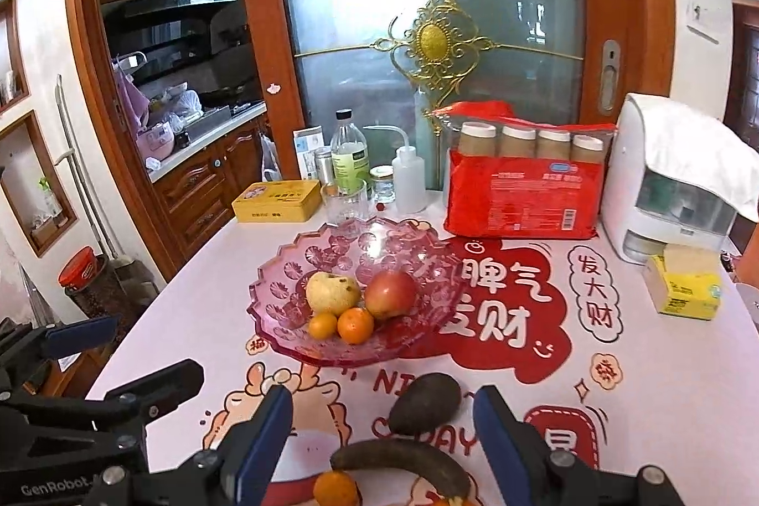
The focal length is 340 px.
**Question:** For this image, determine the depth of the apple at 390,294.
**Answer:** Around 41.3 centimeters.

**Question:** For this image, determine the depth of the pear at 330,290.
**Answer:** Around 42.3 centimeters.

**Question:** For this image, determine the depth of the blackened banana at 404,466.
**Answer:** Around 29.3 centimeters.

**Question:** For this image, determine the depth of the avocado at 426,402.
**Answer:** Around 31.7 centimeters.

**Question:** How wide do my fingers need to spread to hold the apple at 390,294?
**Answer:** Best guess: 6.8 centimeters.

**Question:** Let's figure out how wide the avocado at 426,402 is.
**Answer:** roughly 5.4 centimeters

